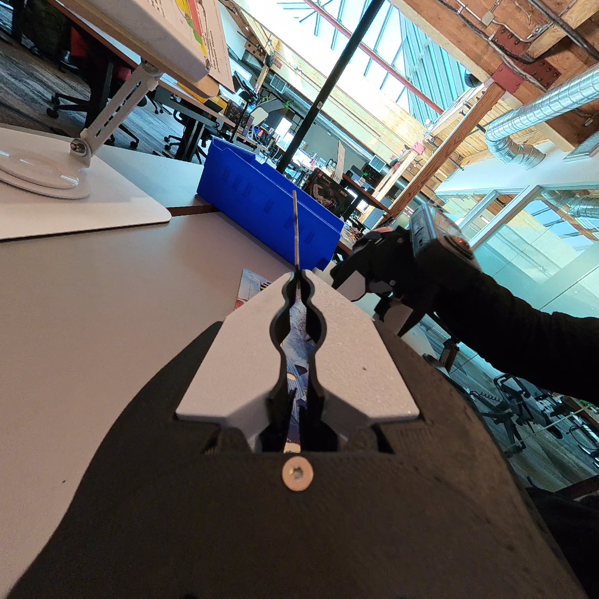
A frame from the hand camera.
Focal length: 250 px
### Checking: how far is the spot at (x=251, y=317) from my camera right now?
0.10 m or so.

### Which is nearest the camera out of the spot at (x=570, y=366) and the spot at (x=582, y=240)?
Looks like the spot at (x=570, y=366).

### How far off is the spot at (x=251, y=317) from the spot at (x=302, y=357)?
Roughly 0.20 m.

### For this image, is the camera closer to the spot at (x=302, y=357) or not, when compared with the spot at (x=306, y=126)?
yes

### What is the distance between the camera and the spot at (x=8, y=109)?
I'd say 1.71 m.

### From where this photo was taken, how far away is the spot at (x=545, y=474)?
It's about 2.45 m away.

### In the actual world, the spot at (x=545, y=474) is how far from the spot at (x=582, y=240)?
Somewhere around 2.47 m.

